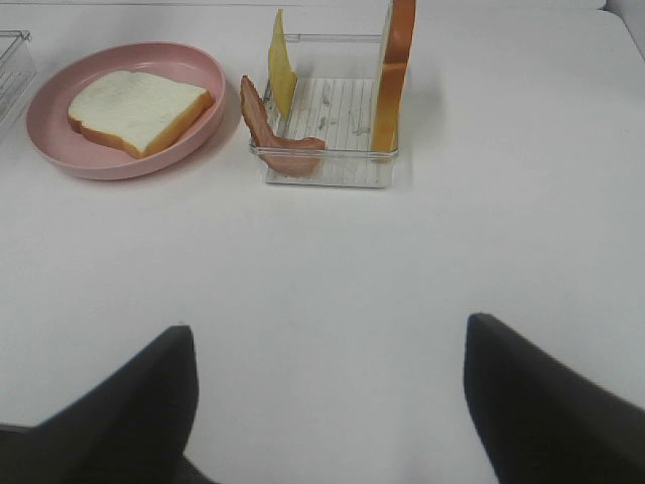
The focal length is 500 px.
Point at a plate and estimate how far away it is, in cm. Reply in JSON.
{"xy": [79, 156], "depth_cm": 50.5}
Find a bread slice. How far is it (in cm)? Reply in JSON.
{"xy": [135, 113], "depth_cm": 51.4}
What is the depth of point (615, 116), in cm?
51.9
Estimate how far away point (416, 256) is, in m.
0.42
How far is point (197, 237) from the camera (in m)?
0.44
